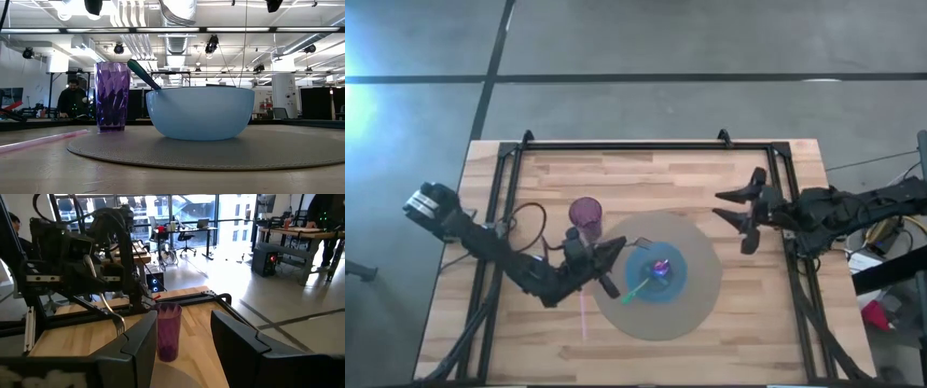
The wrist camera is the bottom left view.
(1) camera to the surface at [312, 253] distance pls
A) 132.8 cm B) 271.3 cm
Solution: B) 271.3 cm
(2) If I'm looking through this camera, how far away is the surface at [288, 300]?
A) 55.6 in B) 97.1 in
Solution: B) 97.1 in
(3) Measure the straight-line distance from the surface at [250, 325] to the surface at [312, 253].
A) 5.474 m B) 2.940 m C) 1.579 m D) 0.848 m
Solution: B) 2.940 m
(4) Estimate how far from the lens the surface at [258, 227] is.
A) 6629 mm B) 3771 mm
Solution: B) 3771 mm
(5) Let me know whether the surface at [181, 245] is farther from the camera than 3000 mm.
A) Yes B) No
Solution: A) Yes
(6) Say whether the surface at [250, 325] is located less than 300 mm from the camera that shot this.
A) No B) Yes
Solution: A) No
